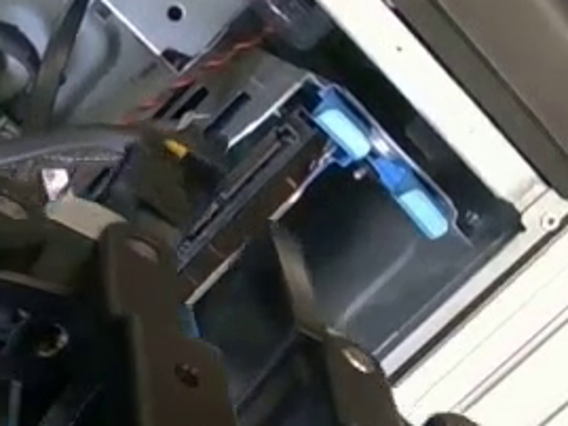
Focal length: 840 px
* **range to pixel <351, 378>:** 11.7 centimetres
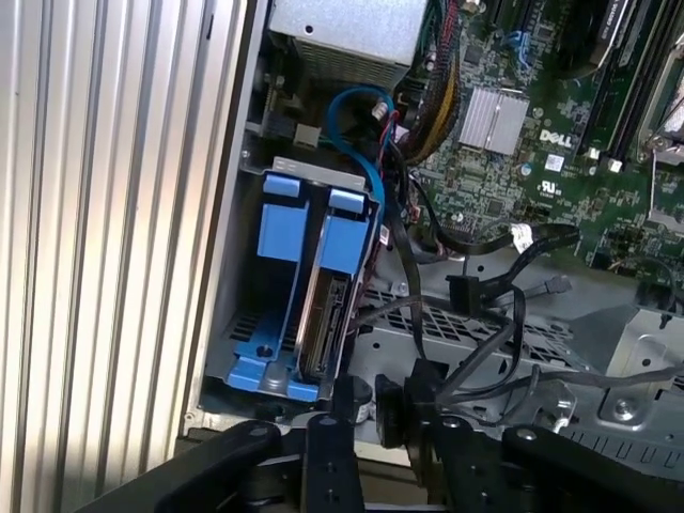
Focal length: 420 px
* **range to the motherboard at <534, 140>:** 32.7 centimetres
